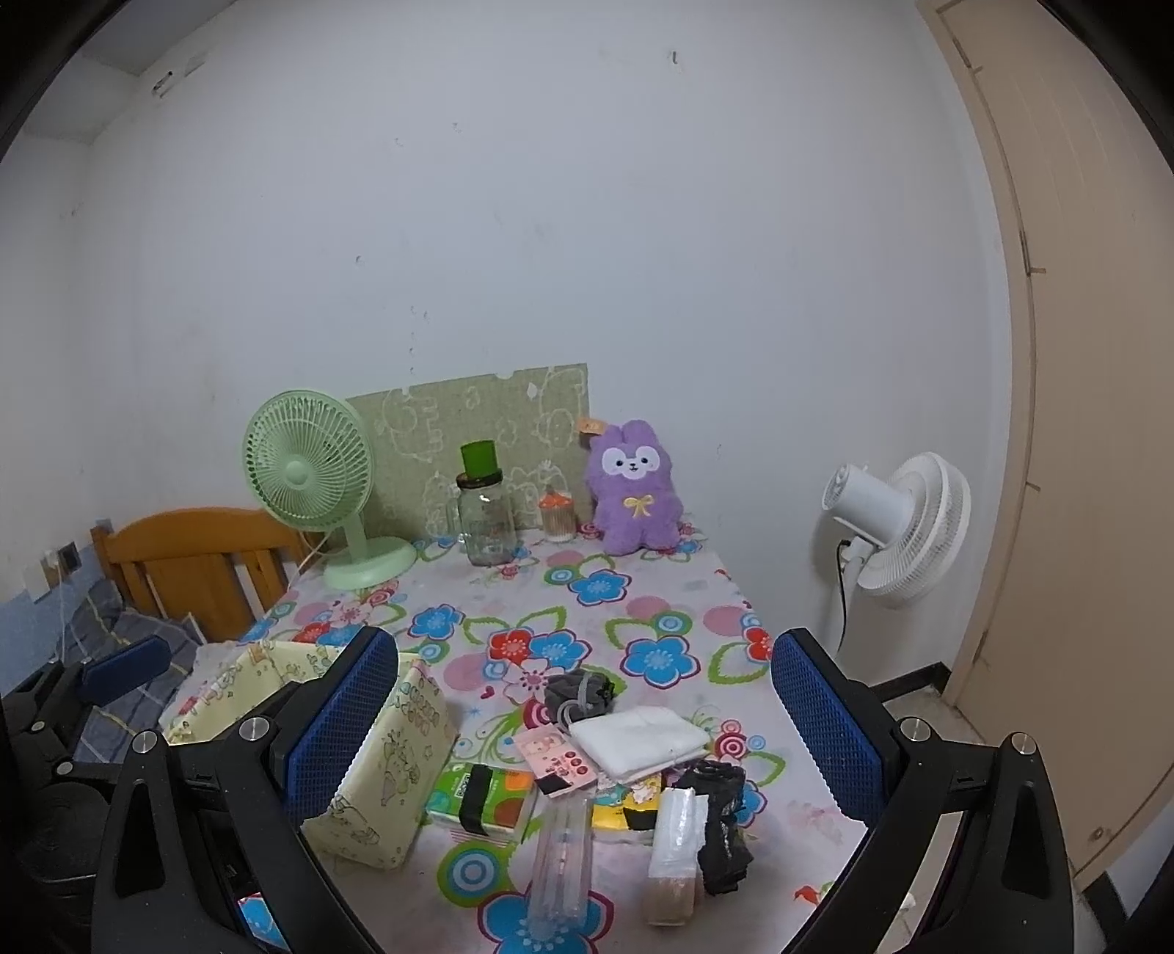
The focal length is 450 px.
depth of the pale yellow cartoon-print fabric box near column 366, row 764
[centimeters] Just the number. 22
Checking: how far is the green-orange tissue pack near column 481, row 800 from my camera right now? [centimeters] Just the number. 27
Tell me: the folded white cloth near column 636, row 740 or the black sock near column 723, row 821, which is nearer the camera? black sock
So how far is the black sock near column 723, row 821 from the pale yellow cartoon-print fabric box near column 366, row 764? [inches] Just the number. 9
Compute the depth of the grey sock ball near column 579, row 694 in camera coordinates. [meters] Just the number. 0.37
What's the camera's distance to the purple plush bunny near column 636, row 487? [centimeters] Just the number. 68
